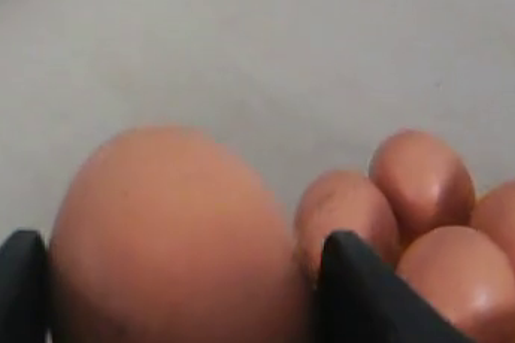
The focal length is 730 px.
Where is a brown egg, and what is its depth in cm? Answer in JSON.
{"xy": [182, 324], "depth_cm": 9.5}
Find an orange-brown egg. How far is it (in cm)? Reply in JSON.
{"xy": [424, 179], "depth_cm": 30.5}
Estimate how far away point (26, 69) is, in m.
0.579
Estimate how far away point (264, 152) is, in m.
0.443
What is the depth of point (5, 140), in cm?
50.3
